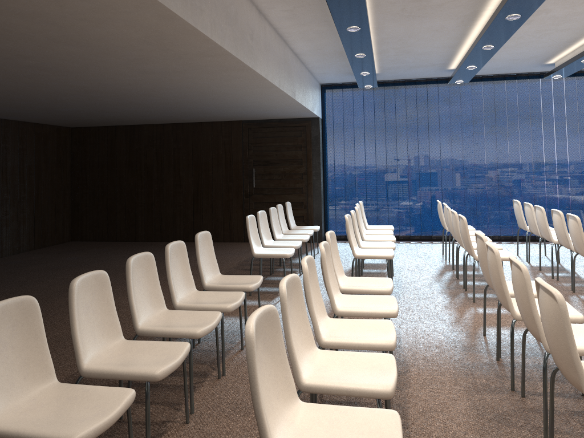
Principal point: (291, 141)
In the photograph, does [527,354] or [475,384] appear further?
[527,354]

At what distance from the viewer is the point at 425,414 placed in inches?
115

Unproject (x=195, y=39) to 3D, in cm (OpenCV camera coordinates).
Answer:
(-74, -79, 385)

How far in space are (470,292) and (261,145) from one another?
5.39m

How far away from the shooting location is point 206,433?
9.03ft

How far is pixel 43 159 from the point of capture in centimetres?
997

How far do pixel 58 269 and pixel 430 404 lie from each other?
6.35 m

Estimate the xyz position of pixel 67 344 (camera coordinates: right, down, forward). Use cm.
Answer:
(-190, 172, 424)

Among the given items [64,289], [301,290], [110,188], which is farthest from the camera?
[110,188]

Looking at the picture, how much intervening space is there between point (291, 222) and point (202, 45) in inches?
195

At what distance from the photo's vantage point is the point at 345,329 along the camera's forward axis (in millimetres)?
3075

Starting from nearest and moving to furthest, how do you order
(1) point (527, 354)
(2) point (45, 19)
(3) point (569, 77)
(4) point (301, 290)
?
(4) point (301, 290), (2) point (45, 19), (1) point (527, 354), (3) point (569, 77)

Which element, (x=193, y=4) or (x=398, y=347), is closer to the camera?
(x=193, y=4)

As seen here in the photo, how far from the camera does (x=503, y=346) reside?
398 centimetres

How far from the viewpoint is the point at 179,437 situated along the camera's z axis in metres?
2.72

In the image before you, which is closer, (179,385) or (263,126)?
(179,385)

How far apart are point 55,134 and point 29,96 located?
4162 millimetres

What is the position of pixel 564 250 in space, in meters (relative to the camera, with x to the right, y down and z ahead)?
(4.54, 1.81, 8.34)

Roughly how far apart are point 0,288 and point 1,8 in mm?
4706

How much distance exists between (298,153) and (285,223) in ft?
7.36

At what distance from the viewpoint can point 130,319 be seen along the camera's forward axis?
16.2 feet

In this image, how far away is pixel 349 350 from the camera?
3.96 metres

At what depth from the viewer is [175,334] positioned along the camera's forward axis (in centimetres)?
306
